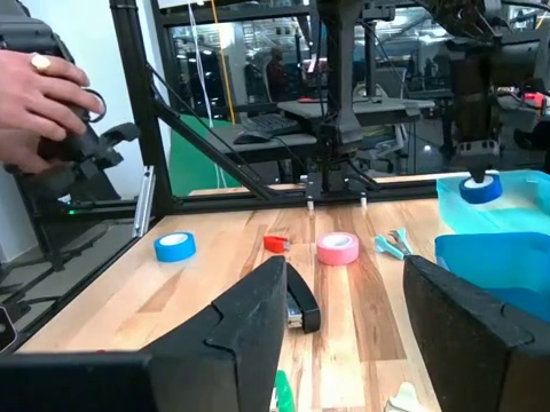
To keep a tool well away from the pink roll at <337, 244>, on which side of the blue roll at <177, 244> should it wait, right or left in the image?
Left

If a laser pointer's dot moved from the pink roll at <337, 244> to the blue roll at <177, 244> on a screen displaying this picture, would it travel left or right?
Left

